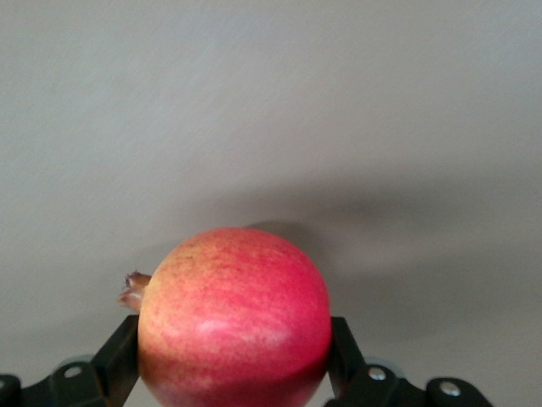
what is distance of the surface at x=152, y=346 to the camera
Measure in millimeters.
about 124 millimeters
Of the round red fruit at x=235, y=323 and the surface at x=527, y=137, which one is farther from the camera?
the surface at x=527, y=137
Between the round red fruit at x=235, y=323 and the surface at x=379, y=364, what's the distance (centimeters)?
about 4.7 centimeters
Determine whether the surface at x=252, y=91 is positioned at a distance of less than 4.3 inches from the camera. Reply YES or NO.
NO
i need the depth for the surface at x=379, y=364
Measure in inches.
about 4.5 inches
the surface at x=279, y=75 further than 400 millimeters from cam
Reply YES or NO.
NO
